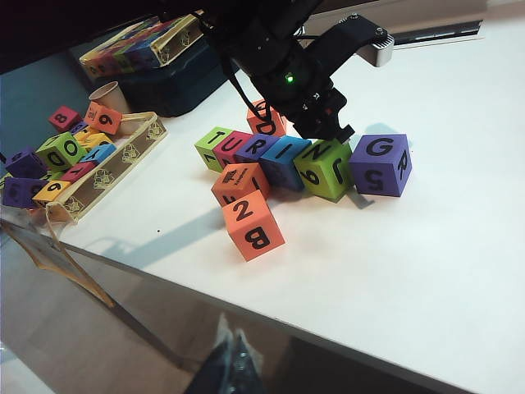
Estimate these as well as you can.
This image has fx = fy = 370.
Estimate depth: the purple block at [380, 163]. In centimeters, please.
It's about 39.4 centimeters away.
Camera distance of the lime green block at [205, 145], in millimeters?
About 575 millimeters from the camera.
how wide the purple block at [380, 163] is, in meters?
Something like 0.071 meters.
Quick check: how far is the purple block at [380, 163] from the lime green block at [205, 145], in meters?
Somewhere around 0.284 meters.
